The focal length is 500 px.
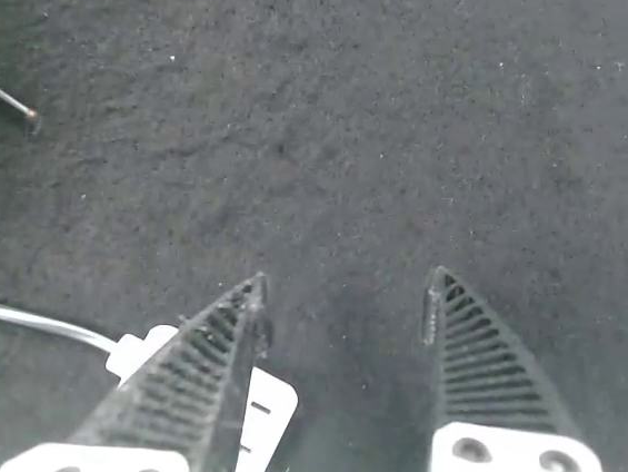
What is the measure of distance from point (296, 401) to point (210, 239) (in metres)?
0.062

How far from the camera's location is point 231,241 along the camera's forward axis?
176 millimetres

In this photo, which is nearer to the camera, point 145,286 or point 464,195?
point 145,286

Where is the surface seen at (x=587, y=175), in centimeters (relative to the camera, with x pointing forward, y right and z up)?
(20.7, 11.3, 2.5)

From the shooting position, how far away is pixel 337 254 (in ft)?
0.597

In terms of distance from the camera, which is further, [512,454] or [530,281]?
[530,281]

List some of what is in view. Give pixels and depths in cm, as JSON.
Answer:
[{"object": "black fabric table cover", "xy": [415, 98], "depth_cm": 19.8}]

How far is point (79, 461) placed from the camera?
0.249ft

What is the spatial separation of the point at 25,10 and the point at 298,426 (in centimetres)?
17.1

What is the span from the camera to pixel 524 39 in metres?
0.212

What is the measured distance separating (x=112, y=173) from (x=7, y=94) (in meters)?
0.044

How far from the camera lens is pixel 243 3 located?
19.1cm

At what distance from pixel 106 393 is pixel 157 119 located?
92 millimetres

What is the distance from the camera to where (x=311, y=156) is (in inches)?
7.33

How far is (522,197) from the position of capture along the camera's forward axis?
0.656 feet

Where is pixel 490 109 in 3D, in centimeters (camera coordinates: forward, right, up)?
(20.4, 7.2, 5.1)

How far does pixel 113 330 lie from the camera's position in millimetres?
165
